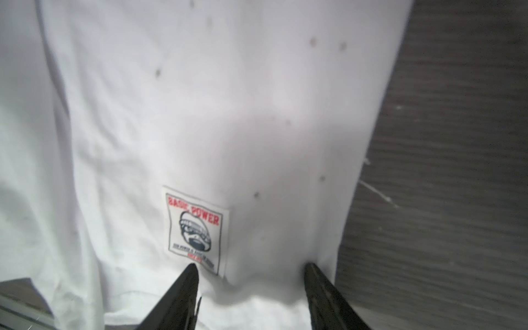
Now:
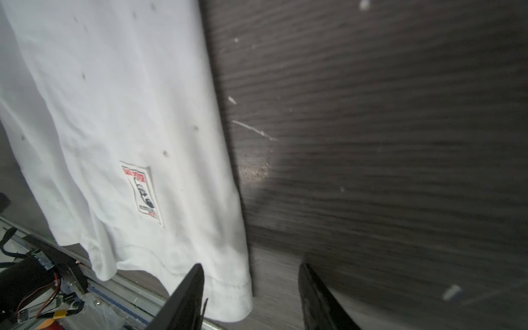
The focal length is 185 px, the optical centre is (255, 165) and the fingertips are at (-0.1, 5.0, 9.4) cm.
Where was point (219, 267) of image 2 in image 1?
[286, 328]
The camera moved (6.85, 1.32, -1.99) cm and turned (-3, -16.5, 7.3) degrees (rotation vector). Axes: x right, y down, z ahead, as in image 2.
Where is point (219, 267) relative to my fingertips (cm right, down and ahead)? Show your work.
In image 1: (286, 328)
Lens distortion: small
With the camera's turn undone = (286, 328) rotated by (3, 16.5, -7.3) degrees = (365, 319)
Parallax in x = 365 − 219 = 146 px
Pixels from centre = 365 − 255 = 110 px
Depth = (focal length × move right − pixels from centre × move ahead) ÷ parallax = (185 × 6.85 − 110 × (-1.99)) ÷ 146 = (1267.25 − (-218.9)) ÷ 146 = 1486.15 ÷ 146 = 10.2 cm
Right of the camera ≈ -2.0 cm
Down from the camera ≈ 5.3 cm
From the fingertips = (right, down, depth) − fingertips = (-2.0, 5.3, 10.2) − (-0.1, 5.0, 9.4) = (-1.9, 0.3, 0.8) cm
If I closed now, would that point be between the fingertips? maybe
